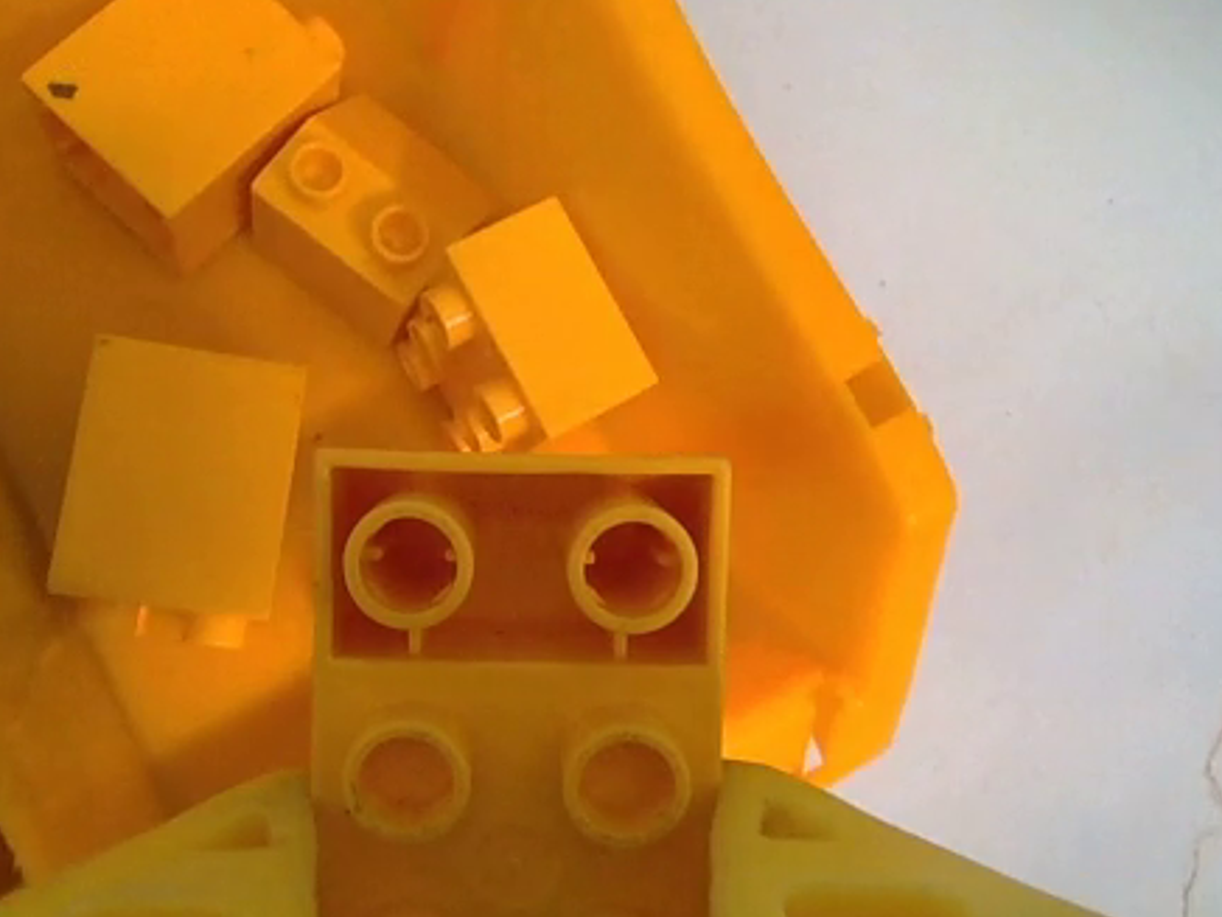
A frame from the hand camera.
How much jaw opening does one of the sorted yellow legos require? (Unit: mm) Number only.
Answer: 31
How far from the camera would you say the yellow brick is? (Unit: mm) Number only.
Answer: 81
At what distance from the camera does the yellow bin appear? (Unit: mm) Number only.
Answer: 138
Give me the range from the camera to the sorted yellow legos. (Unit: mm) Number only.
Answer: 162
